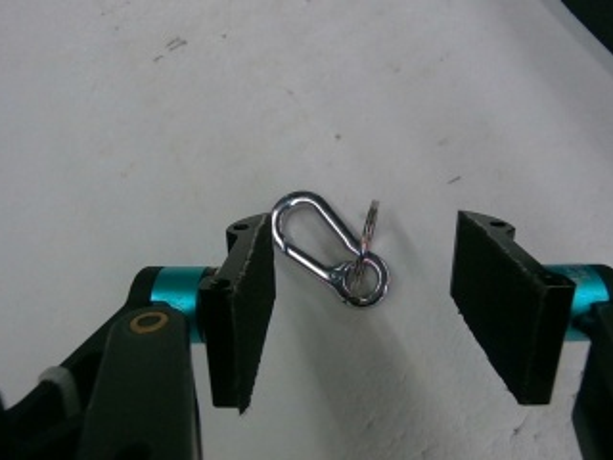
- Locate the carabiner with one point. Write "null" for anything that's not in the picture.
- (328, 248)
